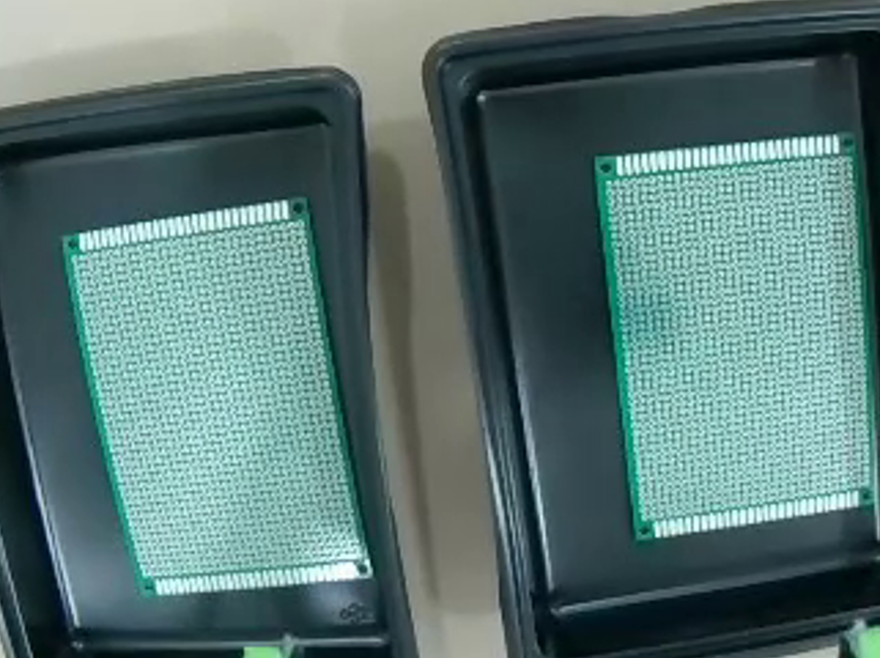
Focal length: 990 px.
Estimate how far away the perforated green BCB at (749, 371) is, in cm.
30.9
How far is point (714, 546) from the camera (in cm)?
31.0
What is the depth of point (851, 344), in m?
0.298
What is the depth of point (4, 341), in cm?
27.6
